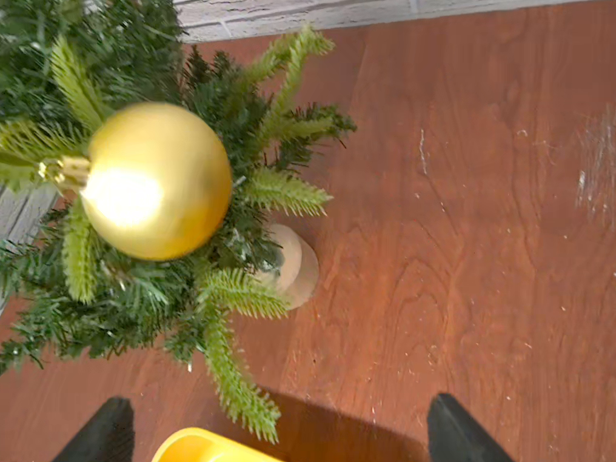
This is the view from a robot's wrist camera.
**Question:** What's the camera's distance to the matte gold ball, in centimetres? Roughly is fine.
**Answer:** 15 centimetres

**Question:** In which direction and by how much should the end effector translate sideways to align with the matte gold ball, in centimetres? Roughly is fine.
**Answer:** Left by 5 centimetres

**Question:** Per the end effector's camera, does it need to go up or down to point at the matte gold ball?
**Answer:** Up

